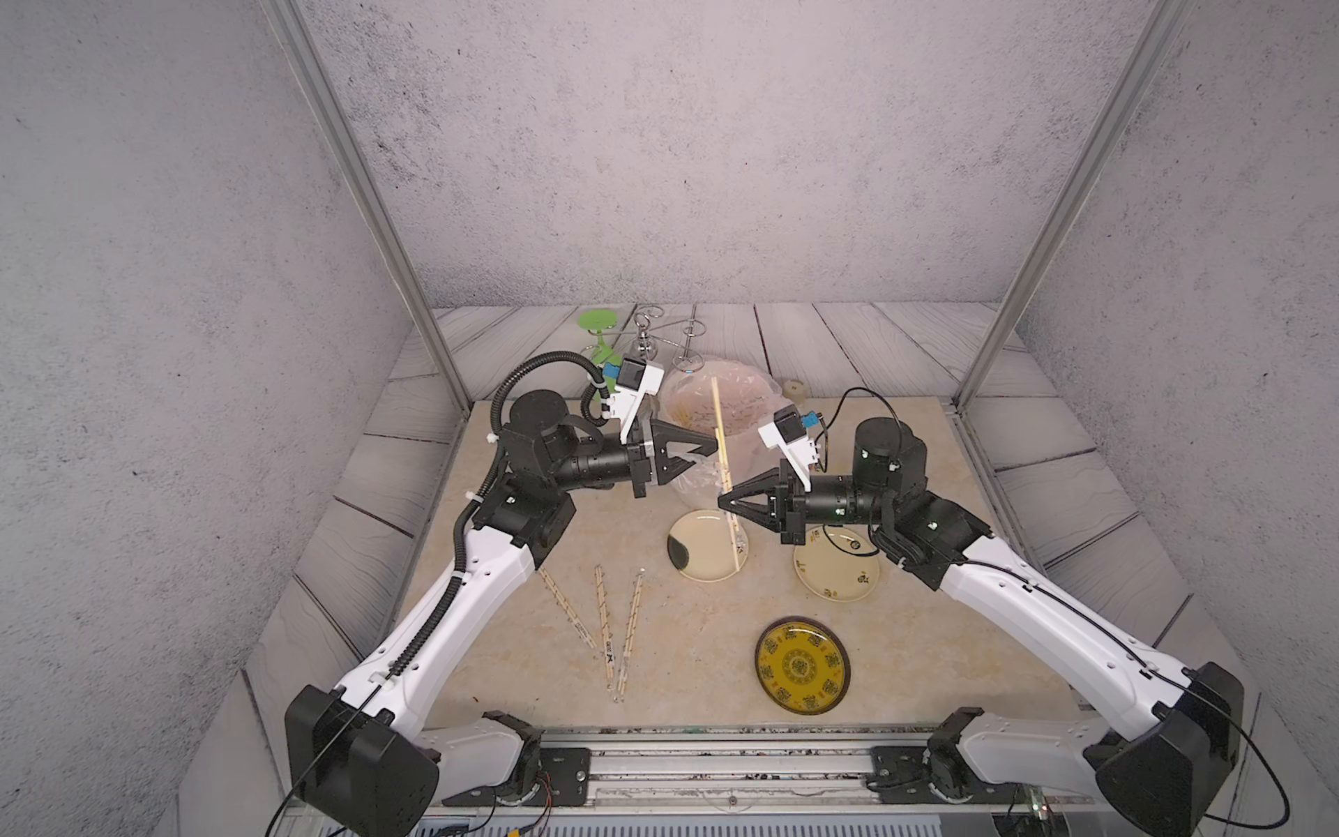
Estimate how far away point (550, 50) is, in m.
0.76
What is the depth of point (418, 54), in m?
0.76
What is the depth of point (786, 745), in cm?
77.9
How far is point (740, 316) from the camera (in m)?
1.11
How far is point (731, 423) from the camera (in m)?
0.97
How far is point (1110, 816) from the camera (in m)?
0.72
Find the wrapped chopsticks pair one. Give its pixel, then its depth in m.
(551, 584), 0.939 m
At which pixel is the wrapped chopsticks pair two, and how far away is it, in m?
(602, 612), 0.907 m
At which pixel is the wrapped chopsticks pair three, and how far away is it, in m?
(619, 690), 0.823 m
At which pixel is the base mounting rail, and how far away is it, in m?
(652, 766), 0.765 m
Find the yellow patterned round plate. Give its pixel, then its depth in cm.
(803, 665), 85.0 cm
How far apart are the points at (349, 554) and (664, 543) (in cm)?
52.0
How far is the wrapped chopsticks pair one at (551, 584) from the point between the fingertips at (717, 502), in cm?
45.0
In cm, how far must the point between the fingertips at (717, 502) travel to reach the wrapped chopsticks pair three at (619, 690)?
39.3
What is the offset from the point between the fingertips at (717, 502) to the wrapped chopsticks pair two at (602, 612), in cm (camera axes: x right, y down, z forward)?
-18.1, 22.1, 27.3
